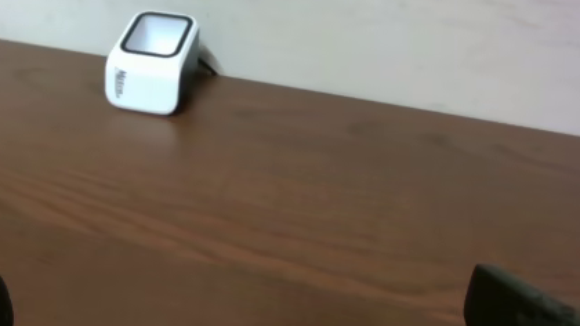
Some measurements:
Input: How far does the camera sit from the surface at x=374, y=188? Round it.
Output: Roughly 43 centimeters.
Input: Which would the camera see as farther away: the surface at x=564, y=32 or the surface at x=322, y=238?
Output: I think the surface at x=564, y=32.
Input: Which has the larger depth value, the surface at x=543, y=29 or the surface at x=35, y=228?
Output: The surface at x=543, y=29, I'd say.
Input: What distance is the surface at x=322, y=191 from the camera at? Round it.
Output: It's about 42 centimeters away.
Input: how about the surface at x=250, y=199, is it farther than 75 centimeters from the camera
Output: no
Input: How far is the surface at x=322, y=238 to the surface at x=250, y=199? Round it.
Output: Looks like 7 centimeters.
